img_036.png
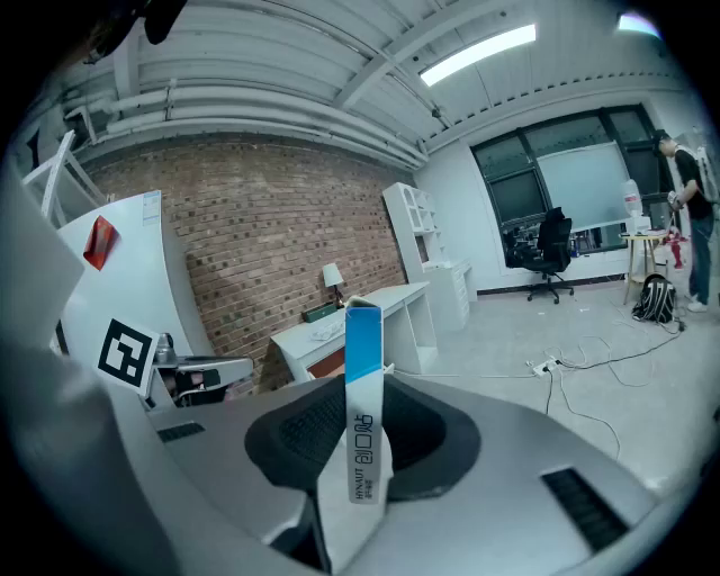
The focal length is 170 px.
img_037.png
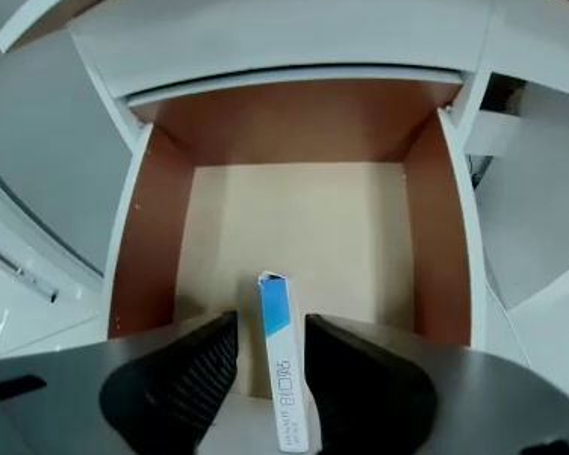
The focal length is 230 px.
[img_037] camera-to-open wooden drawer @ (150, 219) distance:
0.191 meters.
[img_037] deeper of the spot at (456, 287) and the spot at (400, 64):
The spot at (456, 287).
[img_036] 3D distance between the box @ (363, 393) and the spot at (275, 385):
1.426 meters.
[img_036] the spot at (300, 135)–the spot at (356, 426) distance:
2.340 meters.
